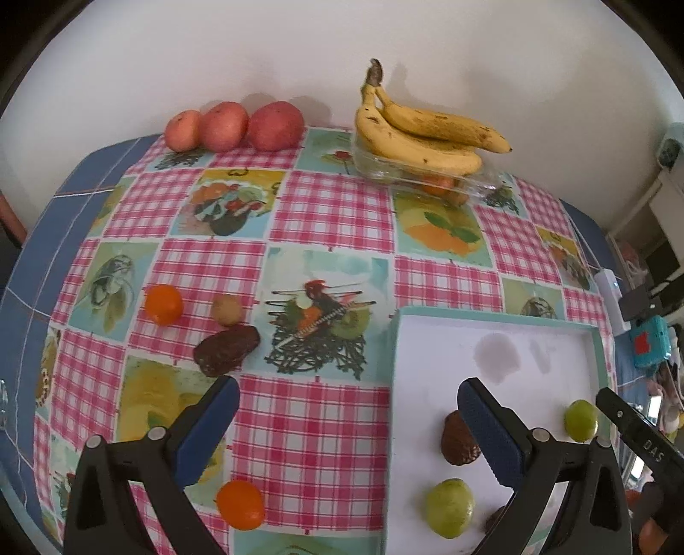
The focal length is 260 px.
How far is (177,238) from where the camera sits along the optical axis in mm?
230

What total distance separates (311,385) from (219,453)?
0.306 ft

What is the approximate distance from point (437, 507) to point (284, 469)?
0.376 ft

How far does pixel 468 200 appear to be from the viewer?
31.7cm

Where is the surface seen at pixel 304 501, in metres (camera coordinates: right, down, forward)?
(-0.031, 0.149, 0.151)

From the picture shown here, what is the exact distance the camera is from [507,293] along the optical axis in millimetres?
246

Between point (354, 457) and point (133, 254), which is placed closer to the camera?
point (354, 457)

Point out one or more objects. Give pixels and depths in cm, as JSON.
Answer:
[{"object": "dark brown wrinkled fruit", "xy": [227, 350], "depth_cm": 17.2}, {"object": "white teal-rimmed tray", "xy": [492, 318], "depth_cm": 21.2}]

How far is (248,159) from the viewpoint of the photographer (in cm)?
30.0

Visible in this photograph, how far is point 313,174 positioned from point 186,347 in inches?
9.44

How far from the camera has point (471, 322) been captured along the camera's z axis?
217mm

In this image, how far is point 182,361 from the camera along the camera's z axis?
0.604ft

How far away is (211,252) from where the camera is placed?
0.751 ft

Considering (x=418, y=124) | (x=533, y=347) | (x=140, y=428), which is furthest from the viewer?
(x=418, y=124)

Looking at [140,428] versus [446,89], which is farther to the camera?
[446,89]

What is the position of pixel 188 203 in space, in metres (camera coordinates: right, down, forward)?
(-0.183, -0.112, 0.250)

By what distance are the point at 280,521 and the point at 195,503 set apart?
0.070 meters

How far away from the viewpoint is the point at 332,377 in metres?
0.197
